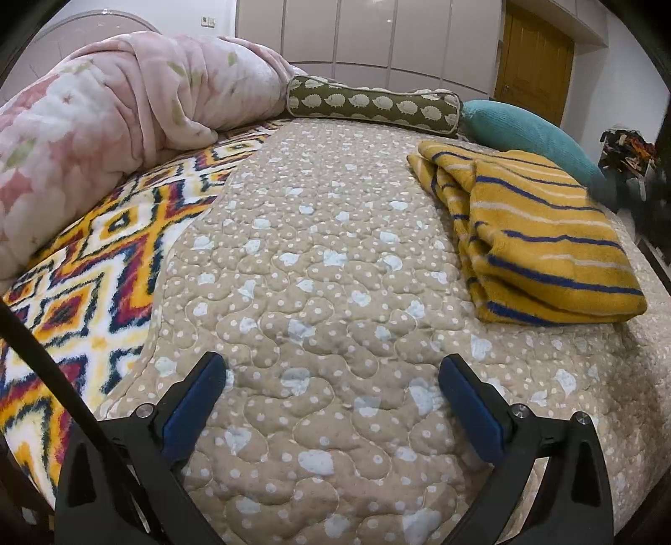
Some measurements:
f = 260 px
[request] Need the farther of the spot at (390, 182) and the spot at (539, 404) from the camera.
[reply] Looks like the spot at (390, 182).
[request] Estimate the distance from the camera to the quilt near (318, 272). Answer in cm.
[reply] It's about 15.3 cm away.
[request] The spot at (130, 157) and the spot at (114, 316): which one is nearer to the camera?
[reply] That's the spot at (114, 316).
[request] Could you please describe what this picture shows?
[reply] A two-fingered gripper is held over a bed with a beige quilted cover, with a folded yellow striped cloth, pillows and a bulky pink floral blanket around it.
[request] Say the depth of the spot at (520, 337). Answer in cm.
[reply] Maybe 12.4 cm.
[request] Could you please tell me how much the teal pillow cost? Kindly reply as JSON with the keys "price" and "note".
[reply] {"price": null, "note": "The price can't be told from the photo."}
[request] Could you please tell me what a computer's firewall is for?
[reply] Blocking unwanted network traffic.
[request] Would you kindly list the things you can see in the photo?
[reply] A bed with a quilted cover, a folded striped cloth, a green patterned bolster, a teal pillow, a pink floral blanket, a wooden door and a gripper.
